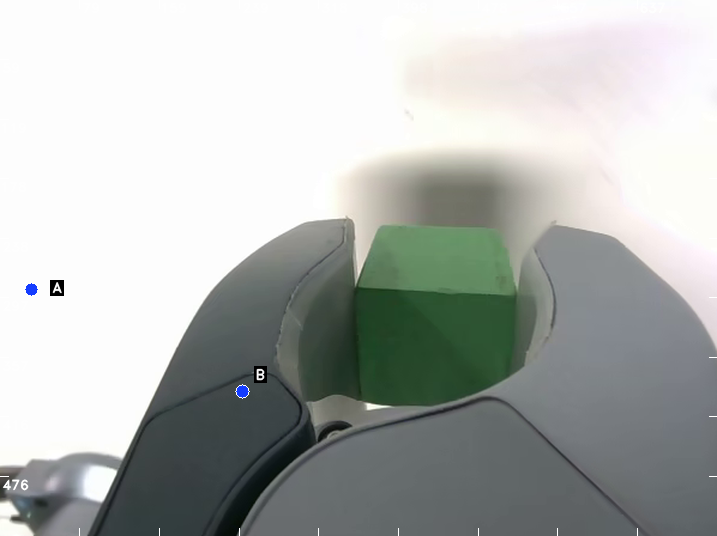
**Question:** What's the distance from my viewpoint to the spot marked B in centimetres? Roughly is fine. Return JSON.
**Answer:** {"answer_cm": 7}

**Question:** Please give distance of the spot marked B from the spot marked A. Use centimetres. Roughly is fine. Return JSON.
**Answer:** {"answer_cm": 28}

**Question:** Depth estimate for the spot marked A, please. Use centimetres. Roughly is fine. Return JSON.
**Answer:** {"answer_cm": 28}

